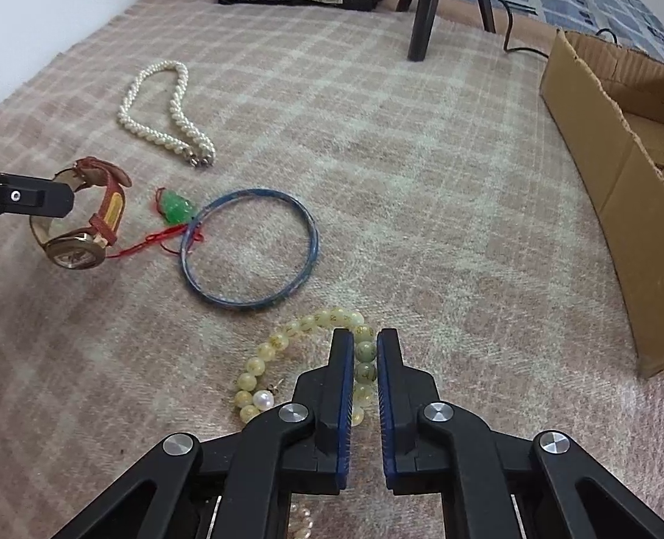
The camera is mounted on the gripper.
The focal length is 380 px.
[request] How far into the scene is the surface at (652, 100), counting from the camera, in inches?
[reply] 8.8 in
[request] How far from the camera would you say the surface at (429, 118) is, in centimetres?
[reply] 23.2 cm
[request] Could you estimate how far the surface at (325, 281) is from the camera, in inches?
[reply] 6.7 in
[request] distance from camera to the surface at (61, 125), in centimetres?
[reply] 25.9 cm
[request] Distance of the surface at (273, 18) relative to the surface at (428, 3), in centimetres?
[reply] 17.9 cm
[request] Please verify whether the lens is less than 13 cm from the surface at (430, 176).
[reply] Nope
